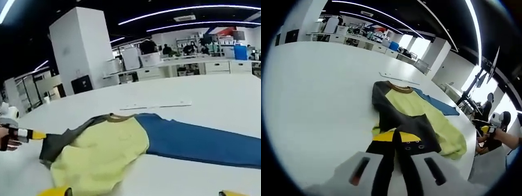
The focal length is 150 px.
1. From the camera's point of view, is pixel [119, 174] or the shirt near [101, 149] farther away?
The more distant is the shirt near [101, 149].
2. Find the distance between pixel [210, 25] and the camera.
Looks like 488.2 cm.
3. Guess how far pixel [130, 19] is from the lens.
448.3 cm.
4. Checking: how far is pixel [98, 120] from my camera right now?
It's about 54.0 cm away.
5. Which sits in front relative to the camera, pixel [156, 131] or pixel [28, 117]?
Going with pixel [156, 131].
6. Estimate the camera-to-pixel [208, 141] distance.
I'd say 26.8 cm.
